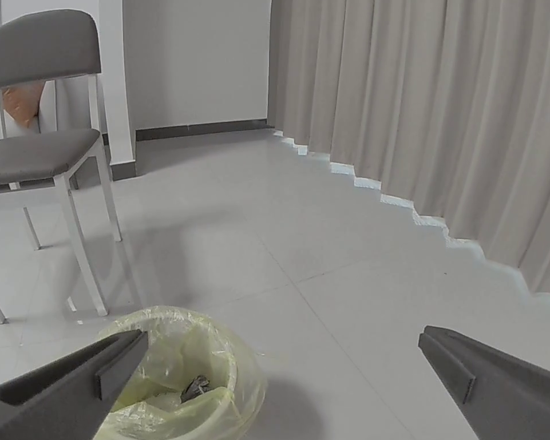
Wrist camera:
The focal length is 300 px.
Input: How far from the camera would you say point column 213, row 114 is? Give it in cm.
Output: 223.0 centimeters
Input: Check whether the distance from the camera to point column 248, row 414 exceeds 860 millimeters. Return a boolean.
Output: False
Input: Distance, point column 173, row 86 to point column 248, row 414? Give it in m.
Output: 2.178 meters
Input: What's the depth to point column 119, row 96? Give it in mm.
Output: 1305 millimeters
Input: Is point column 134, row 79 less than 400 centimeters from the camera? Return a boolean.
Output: True
